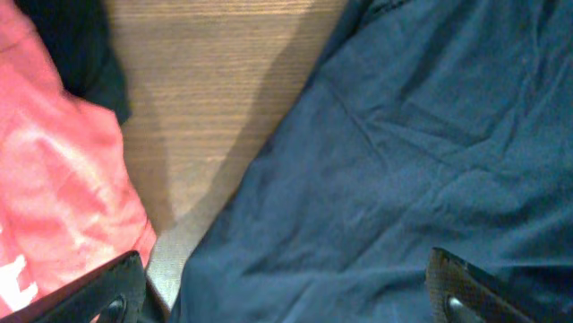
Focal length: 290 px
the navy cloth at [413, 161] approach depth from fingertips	13.0 centimeters.
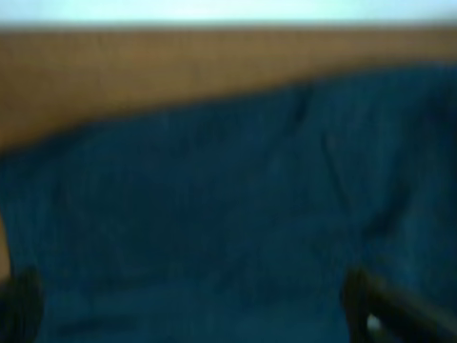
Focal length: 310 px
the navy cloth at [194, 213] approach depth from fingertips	11.8 centimeters.
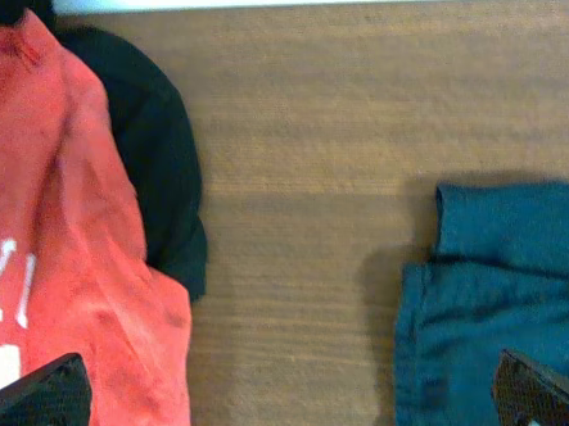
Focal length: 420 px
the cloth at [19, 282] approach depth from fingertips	11.2 centimeters.
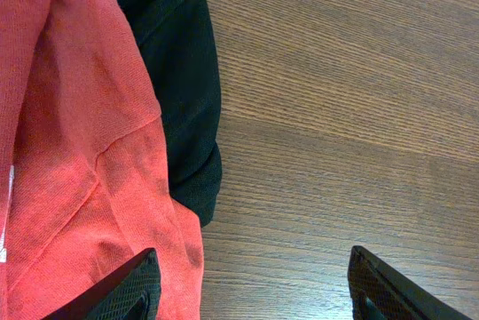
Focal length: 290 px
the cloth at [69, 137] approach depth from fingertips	4.9 centimeters.
